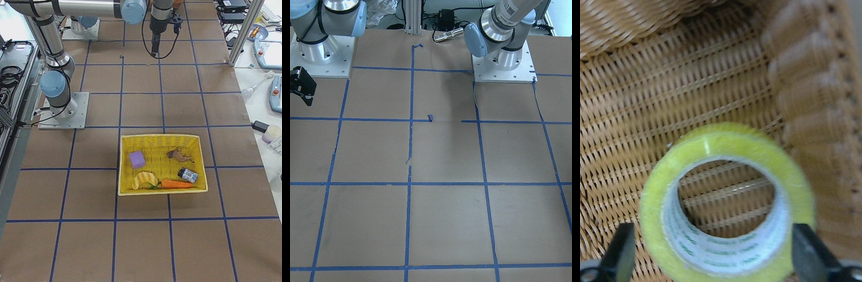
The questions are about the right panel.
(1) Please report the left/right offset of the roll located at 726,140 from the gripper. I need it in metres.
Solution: Best guess: 0.013 m right.
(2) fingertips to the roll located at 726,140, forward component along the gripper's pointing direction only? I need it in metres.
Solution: Roughly 0.048 m ahead of the tips.
